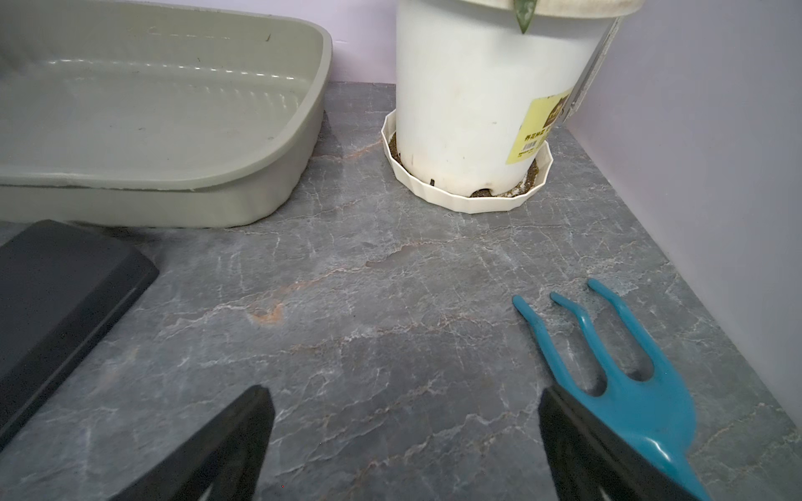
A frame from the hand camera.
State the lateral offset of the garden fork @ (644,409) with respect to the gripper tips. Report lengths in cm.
Lining my fingers up with the garden fork @ (644,409) takes a sideways move of 13 centimetres to the right.
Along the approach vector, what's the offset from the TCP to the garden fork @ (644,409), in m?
Along the gripper's pointing direction, the garden fork @ (644,409) lies ahead of the fingertips by 0.04 metres.
